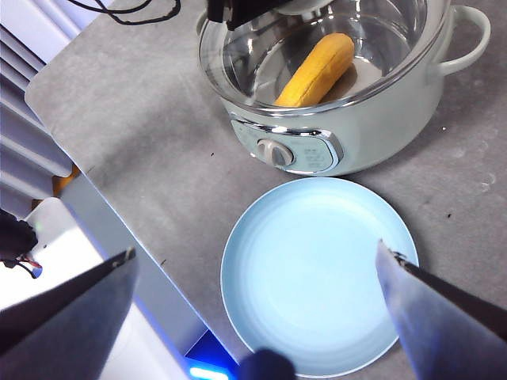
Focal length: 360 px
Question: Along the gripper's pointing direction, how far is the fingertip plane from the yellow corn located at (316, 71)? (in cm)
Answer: 28.7 cm

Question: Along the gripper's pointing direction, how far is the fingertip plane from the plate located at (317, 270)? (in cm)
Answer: 20.3 cm

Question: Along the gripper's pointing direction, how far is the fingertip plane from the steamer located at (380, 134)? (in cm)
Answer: 21.7 cm

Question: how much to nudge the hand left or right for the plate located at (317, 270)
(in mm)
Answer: right: 61 mm

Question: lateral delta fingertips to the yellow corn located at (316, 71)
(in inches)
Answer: right: 2.4 in

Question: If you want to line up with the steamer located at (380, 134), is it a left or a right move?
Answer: right

